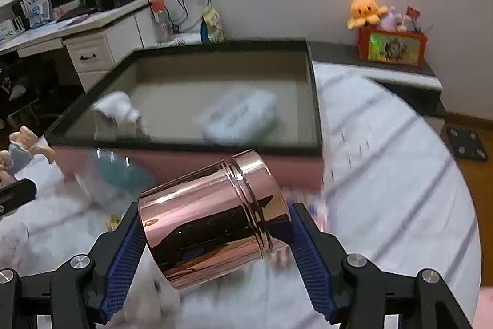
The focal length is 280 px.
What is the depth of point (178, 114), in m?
0.348
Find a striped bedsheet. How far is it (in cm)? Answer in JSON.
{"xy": [390, 190], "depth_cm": 20.5}
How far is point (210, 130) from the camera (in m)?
0.262
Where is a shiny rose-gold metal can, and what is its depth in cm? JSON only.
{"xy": [214, 226], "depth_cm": 9.4}
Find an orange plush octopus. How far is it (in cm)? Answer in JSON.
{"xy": [365, 10], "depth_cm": 97.6}
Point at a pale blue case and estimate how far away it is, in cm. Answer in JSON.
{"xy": [238, 112], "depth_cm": 27.3}
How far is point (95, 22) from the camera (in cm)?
108.1
